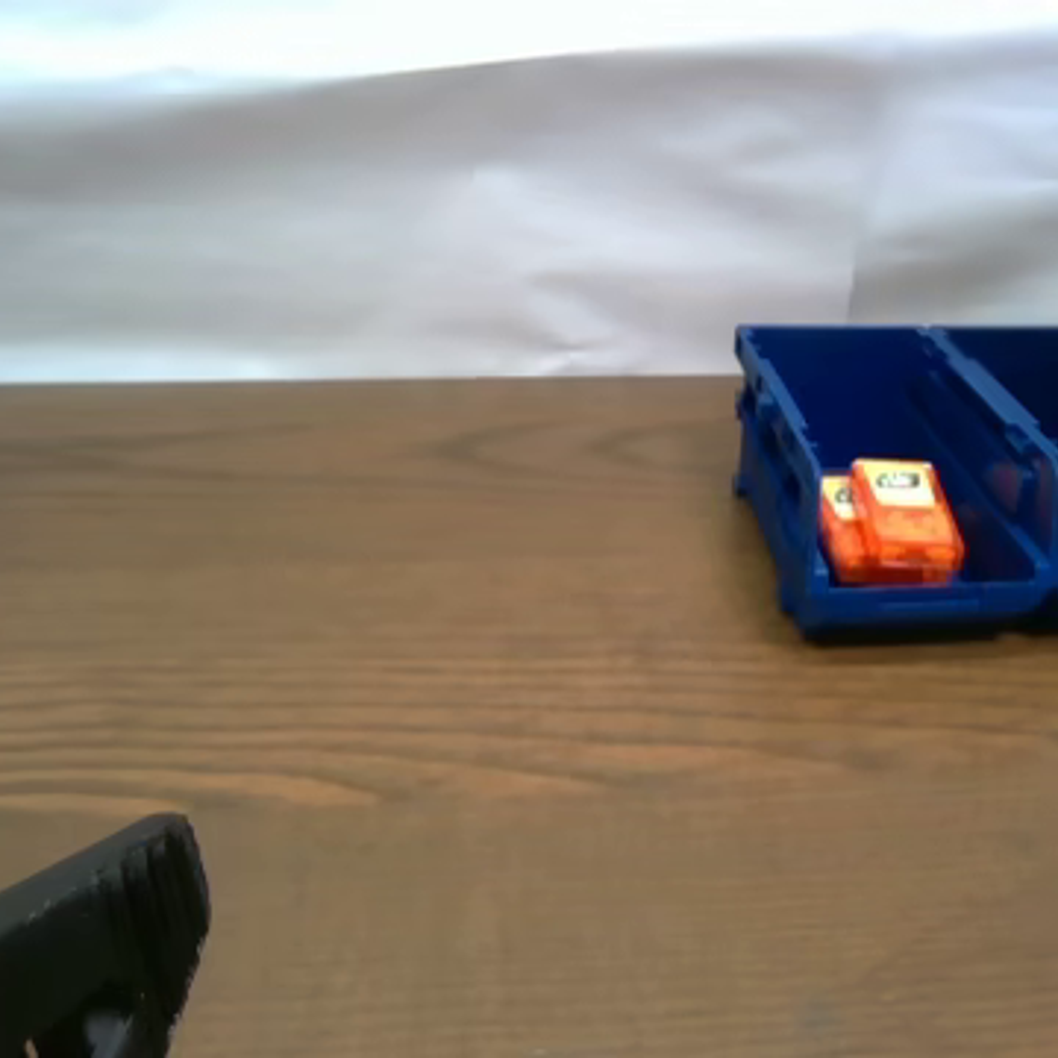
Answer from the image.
(1) Does the orange box near column 909, row 527 exceed the width that fits between gripper fingers opened to 0.7 inches? Yes or no?
Solution: yes
(2) Camera stays still; the orange box near column 909, row 527 moves. Right or left to be horizontally centred?
Solution: left
